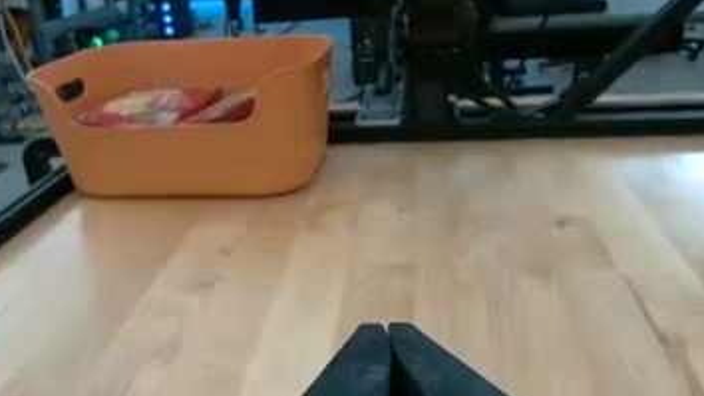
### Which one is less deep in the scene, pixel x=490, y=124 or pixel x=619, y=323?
pixel x=619, y=323

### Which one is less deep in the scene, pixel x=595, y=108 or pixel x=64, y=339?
pixel x=64, y=339

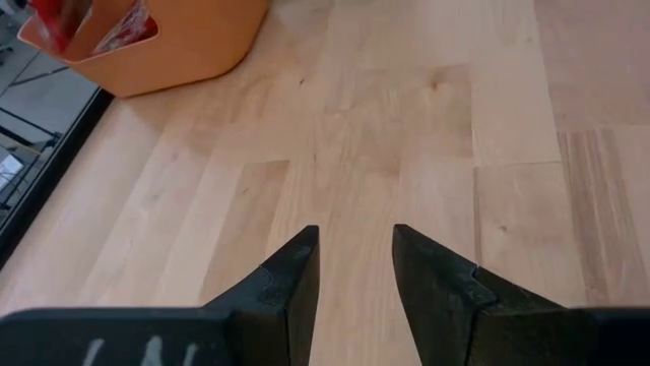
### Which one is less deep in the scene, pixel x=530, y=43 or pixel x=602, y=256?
pixel x=602, y=256

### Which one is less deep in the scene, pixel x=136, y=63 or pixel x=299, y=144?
pixel x=299, y=144

